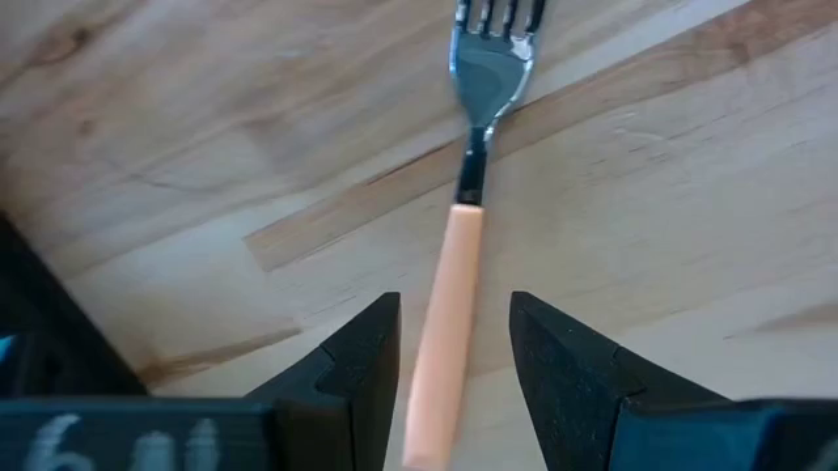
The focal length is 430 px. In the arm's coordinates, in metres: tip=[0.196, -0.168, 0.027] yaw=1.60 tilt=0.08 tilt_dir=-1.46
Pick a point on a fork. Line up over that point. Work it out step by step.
Fork: pixel (461, 223)
Where the gripper would land: (461, 261)
Offset right in the image ≈ -0.001 m
Offset up in the image ≈ 0.013 m
Image right, in the arm's axes = (cos(yaw), sin(yaw)) = (cos(1.60), sin(1.60)) = (-0.029, 1.000)
Image up, in the arm's axes = (-sin(yaw), cos(yaw)) = (-1.000, -0.029)
Move = offset right * image right + offset up * image up = -0.001 * (-0.029, 1.000) + 0.013 * (-1.000, -0.029) = (-0.013, -0.001) m
Goal = tip + move = (0.196, -0.168) + (-0.013, -0.001) = (0.183, -0.169) m
Distance to move = sqrt((-0.013)^2 + (-0.001)^2) = 0.013 m
Lined up already (within 0.02 m)? 0.013 < 0.02, so yes
